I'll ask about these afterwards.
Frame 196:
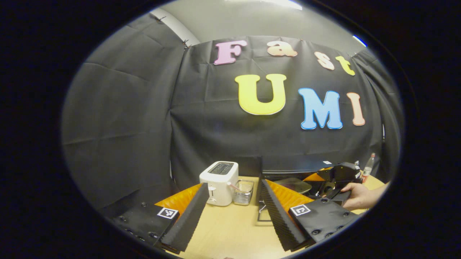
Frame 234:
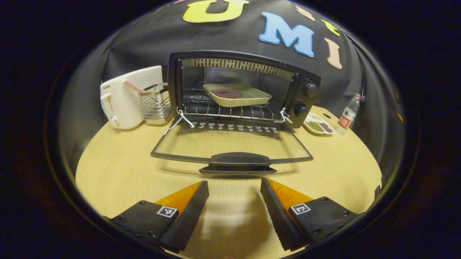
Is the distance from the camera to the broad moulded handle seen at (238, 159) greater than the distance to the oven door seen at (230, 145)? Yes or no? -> No
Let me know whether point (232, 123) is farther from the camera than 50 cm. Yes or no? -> No
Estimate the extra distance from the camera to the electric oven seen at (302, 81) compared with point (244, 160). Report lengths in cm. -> 4.3
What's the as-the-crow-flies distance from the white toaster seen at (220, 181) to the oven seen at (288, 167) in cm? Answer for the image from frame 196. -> 26.9
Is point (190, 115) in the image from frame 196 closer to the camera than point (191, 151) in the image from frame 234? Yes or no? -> No
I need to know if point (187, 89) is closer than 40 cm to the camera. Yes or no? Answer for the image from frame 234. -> Yes
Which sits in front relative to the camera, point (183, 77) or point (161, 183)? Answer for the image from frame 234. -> point (161, 183)
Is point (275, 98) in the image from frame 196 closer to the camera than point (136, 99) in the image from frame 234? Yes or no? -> No
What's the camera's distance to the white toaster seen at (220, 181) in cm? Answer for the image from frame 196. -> 38.6
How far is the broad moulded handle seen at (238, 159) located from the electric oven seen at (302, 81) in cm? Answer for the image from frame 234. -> 24.1
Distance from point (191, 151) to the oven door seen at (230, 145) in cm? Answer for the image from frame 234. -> 8.0
